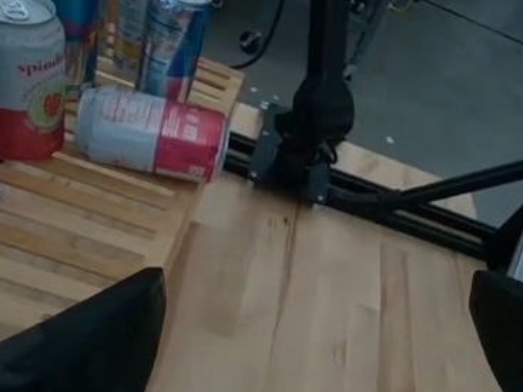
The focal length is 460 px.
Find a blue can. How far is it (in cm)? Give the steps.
Pixel: (178, 4)
Edge pixels: (143, 31), (201, 42)
Size in the image = sqrt((201 - 143)^2 + (42 - 31)^2) = 59 px
Real size: about 4.9 cm
Depth = focal length * real size / size in the image = 460 * 4.9 / 59 = 38.2 cm
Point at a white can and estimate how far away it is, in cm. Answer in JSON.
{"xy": [134, 2], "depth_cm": 43.3}
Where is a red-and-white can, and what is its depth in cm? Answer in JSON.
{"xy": [20, 37], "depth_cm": 30.8}
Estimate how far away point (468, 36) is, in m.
4.269
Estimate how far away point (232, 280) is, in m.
0.576
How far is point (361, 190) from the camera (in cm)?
75.5
